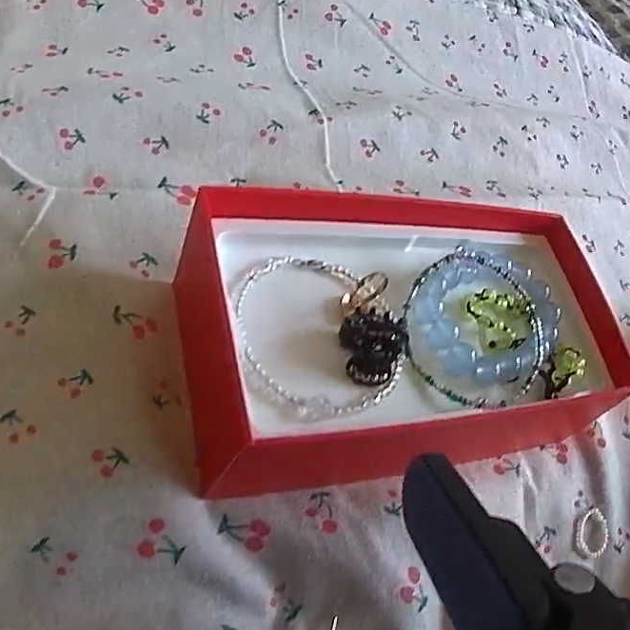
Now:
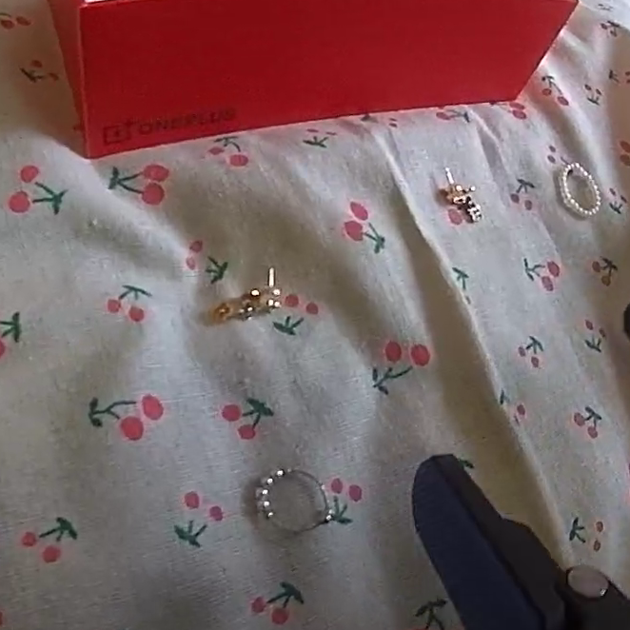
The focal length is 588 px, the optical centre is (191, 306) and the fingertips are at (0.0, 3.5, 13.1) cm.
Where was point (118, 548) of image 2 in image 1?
out of view
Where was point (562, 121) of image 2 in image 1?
[595, 462]
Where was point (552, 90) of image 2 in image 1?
[595, 431]
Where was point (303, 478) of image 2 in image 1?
out of view
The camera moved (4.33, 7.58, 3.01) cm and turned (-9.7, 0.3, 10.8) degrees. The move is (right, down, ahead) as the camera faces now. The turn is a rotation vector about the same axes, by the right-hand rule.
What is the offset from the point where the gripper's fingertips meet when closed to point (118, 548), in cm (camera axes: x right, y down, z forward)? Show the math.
Same point in image 1: out of view, so can't triangulate
Depth by eye ≈ 12.4 cm
Right of the camera ≈ -1.7 cm
Down from the camera ≈ 5.5 cm
From the fingertips = (right, down, depth) − fingertips = (-1.7, 5.5, 12.4) − (0.0, 3.5, 13.1) = (-1.7, 2.0, -0.7) cm
Between the fingers? maybe
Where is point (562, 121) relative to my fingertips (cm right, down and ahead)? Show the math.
Same point in image 1: (595, 462)
Lens distortion: too large to triangulate
Depth by eye ≈ 19.8 cm
Right of the camera ≈ 15.3 cm
Down from the camera ≈ -7.6 cm
From the fingertips = (right, down, depth) − fingertips = (15.3, -7.6, 19.8) − (0.0, 3.5, 13.1) = (15.3, -11.1, 6.7) cm
Between the fingers? no
